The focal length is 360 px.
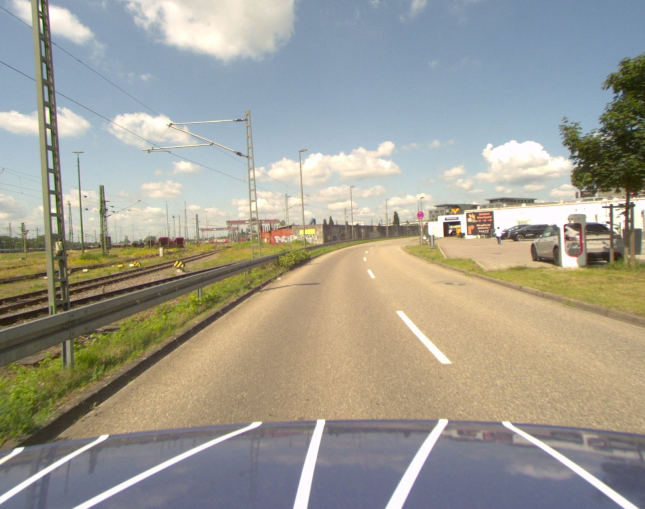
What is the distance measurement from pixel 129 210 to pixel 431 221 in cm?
5792

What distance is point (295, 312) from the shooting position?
26.7 feet

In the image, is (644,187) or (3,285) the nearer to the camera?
(644,187)

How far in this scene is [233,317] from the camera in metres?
7.80

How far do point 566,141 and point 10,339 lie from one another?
14.5 m

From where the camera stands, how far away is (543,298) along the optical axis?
841cm

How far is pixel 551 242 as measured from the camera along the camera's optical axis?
45.9 ft

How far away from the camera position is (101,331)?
14.5ft

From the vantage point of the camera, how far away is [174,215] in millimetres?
58322

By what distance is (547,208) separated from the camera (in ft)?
171

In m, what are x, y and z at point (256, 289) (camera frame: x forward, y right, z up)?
(10.31, -1.89, -0.98)

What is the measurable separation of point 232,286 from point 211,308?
4.27 metres

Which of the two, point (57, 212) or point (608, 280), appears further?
point (608, 280)

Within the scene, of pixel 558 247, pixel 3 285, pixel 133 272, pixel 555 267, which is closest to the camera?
pixel 558 247

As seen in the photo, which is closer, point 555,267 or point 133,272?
point 555,267

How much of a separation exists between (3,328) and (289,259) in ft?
37.0

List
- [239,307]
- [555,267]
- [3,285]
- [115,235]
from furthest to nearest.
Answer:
1. [115,235]
2. [3,285]
3. [555,267]
4. [239,307]

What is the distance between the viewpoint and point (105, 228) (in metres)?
43.0

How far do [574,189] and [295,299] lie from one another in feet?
27.0

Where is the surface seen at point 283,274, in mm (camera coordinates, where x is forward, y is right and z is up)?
(15157, -1637, -823)

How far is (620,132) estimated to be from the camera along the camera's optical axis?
893 cm

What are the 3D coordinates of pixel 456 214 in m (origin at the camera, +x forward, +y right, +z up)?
(75.26, 27.86, 8.32)

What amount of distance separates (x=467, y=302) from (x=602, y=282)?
3.65m
